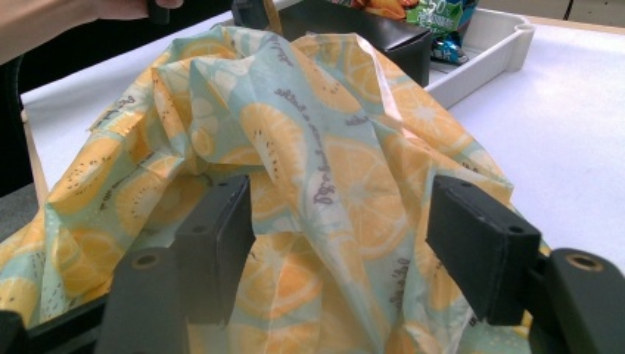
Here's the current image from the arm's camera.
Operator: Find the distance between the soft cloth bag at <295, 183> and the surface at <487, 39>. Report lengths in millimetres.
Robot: About 314 mm.
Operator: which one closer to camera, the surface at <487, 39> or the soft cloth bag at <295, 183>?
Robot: That would be the soft cloth bag at <295, 183>.
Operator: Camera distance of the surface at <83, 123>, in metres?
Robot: It's about 0.368 m away.
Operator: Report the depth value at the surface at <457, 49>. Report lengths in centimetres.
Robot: About 30.6 cm.
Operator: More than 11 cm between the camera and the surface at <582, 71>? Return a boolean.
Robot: True
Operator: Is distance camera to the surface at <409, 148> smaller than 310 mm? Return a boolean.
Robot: True
